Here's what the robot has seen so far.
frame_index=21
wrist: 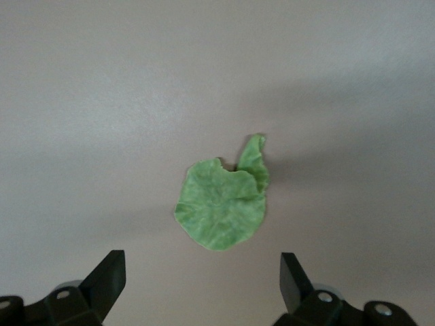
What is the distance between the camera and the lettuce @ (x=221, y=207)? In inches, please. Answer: 12.6 inches.
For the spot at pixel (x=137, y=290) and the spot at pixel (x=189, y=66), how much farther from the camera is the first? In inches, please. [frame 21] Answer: 2.6 inches.
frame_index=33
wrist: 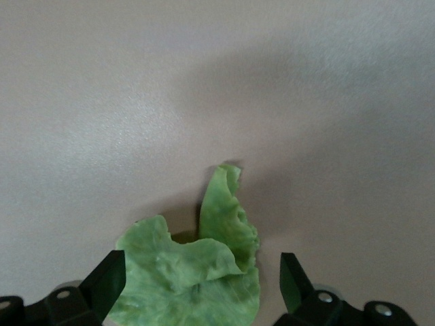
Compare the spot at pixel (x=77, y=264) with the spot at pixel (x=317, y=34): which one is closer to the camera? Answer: The spot at pixel (x=317, y=34).
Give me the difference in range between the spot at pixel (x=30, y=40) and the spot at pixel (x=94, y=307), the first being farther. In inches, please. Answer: 1.5 inches.
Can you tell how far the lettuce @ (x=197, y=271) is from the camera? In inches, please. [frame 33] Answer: 6.4 inches.
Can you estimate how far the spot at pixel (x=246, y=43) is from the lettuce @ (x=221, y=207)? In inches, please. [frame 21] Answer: 7.3 inches.
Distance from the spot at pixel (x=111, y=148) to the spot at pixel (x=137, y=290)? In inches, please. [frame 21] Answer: 7.7 inches.
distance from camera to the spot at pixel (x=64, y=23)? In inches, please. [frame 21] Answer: 11.1 inches.
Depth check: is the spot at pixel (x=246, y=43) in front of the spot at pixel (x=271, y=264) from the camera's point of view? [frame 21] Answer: Yes.
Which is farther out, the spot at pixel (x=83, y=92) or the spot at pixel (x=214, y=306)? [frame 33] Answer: The spot at pixel (x=214, y=306).
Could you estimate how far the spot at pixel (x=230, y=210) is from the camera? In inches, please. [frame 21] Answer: 12.6 inches.
